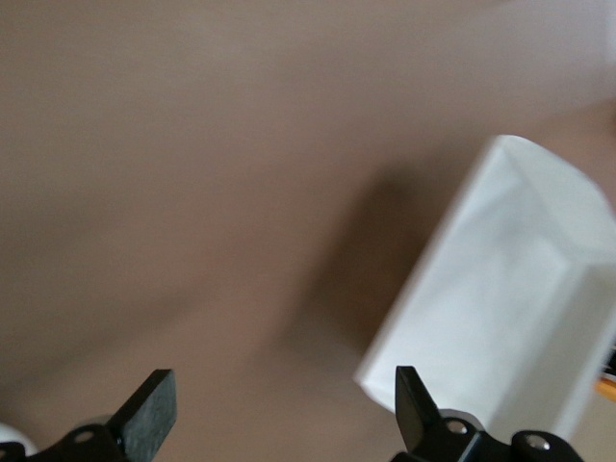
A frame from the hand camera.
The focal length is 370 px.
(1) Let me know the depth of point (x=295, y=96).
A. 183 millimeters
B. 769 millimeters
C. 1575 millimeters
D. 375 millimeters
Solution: D.
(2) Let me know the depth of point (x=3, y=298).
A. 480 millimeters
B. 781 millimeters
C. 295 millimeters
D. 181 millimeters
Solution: C.
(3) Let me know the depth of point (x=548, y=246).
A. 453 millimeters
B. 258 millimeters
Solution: A.
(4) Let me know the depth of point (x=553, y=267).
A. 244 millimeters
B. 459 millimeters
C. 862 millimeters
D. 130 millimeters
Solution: B.
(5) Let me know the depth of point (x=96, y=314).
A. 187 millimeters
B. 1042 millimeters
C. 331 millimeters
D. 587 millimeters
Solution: C.
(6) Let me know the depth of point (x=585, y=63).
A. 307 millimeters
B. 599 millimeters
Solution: B.
